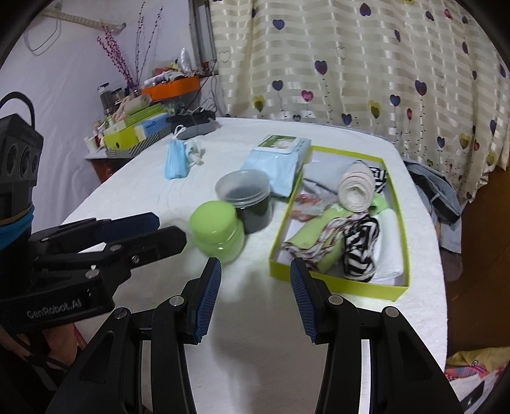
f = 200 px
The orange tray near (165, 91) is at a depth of 28in.
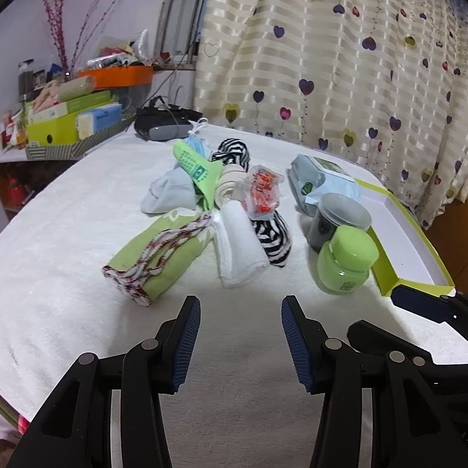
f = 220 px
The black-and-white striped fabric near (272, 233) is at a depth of 9in.
